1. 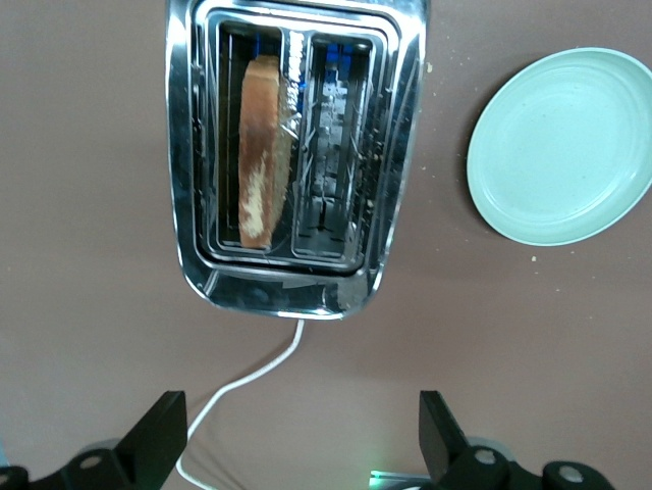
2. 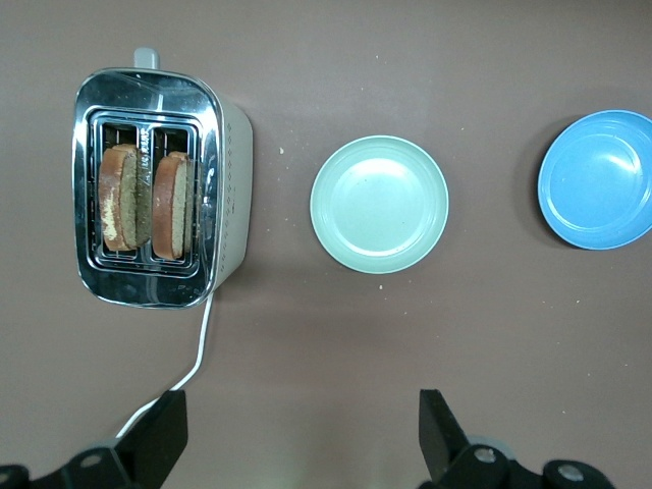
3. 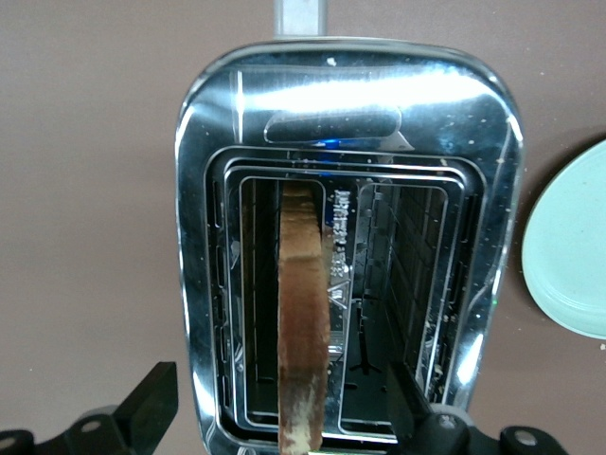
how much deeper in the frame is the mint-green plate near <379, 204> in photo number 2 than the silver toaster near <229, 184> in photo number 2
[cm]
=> 14.2cm
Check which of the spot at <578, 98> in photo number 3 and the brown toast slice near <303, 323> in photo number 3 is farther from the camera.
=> the spot at <578, 98> in photo number 3
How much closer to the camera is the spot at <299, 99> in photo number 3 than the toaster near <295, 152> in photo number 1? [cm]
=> 10.8cm
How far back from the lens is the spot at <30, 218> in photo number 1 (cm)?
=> 45.9cm
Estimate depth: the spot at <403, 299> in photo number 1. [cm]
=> 49.7cm
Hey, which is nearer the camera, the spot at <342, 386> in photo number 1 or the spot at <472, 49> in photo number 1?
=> the spot at <472, 49> in photo number 1
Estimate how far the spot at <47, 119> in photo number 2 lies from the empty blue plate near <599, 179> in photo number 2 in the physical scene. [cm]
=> 80.8cm
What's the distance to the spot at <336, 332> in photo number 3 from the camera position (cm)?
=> 17.9cm
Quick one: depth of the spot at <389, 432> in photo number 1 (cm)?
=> 58.8cm
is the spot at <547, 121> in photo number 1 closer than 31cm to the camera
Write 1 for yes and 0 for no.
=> 0
